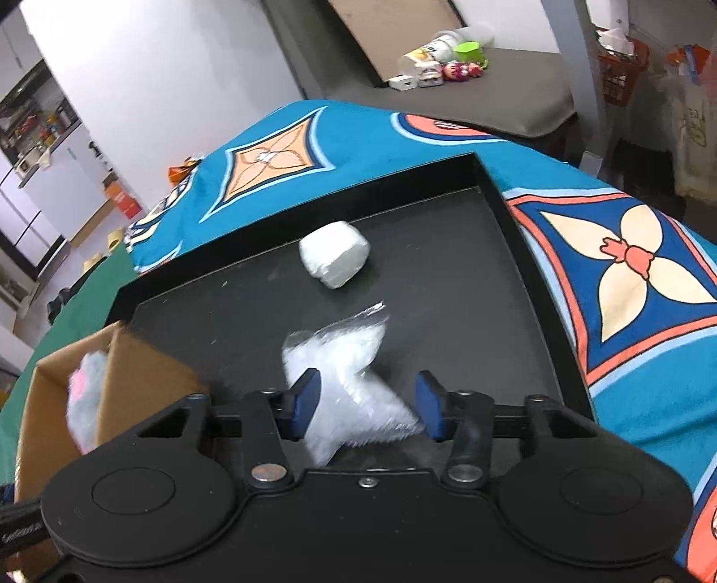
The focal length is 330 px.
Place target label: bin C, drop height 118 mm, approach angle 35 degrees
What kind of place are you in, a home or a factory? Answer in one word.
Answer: Home
Okay, the cardboard box at <148, 372> versus the spot at <263, 146>: which one's closer to the camera?
Answer: Closer: the cardboard box at <148, 372>
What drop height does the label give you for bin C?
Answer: 118 mm
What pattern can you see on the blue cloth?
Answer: It has flower shapes set inside bordered, diamond-like panels.
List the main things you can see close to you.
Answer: A black tray, a clear plastic bag with white contents, a white lump, a cardboard box and a patterned cloth
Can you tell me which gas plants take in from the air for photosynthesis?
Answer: Carbon dioxide
